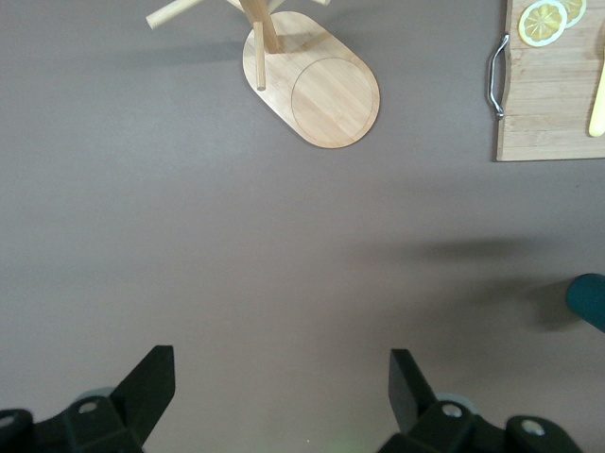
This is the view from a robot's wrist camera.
Prompt: Hey, which is nearer the camera, the point at 262,28 or the point at 269,200?
A: the point at 262,28 B: the point at 269,200
Response: A

Prompt: Which would the camera see as farther away: the point at 105,418 or the point at 50,75?
A: the point at 105,418 B: the point at 50,75
Response: B

Prompt: Distance of the point at 146,316 from the lens?
A: 24.3 inches B: 11.5 inches C: 109.9 inches D: 51.7 inches
Response: A

Prompt: What's the distance to the point at 282,87 from the camera position?
A: 39.2 inches B: 20.9 inches C: 11.2 inches D: 6.0 inches
Response: B

Prompt: How far does the point at 121,192 lie from the point of view of this shot?
A: 36.9 inches B: 22.7 inches
Response: B

